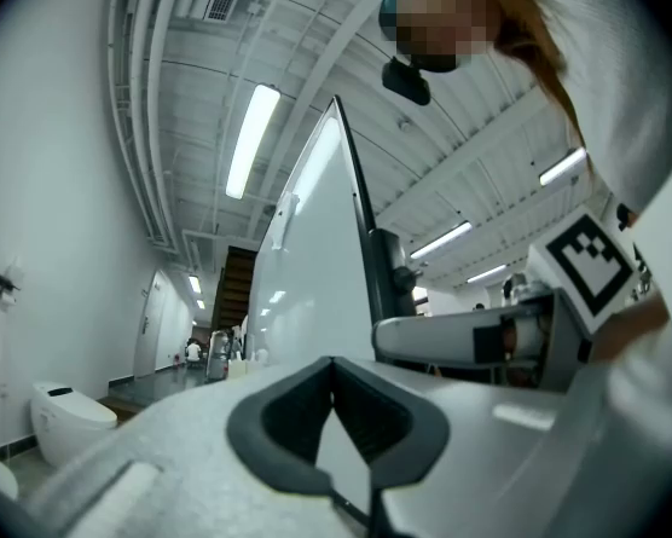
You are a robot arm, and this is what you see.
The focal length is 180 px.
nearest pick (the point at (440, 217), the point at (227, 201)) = point at (227, 201)
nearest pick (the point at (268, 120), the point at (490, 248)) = point at (268, 120)
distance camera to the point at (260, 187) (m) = 1.93
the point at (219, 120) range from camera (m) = 1.14
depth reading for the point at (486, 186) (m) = 1.99
